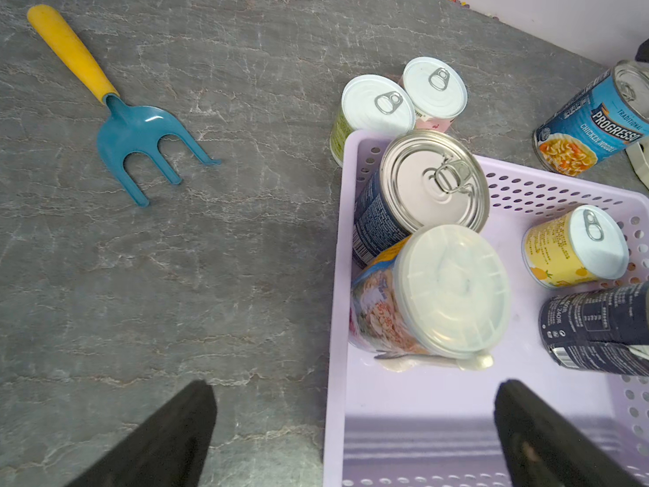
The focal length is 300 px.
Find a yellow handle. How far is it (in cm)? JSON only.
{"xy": [46, 20], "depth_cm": 26.7}
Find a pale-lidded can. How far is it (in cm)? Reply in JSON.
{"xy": [377, 106], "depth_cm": 28.6}
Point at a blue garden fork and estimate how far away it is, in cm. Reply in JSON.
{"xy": [134, 128], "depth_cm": 27.0}
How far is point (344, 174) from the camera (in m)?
0.227
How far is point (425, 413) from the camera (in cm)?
26.7
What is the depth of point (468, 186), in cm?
21.1
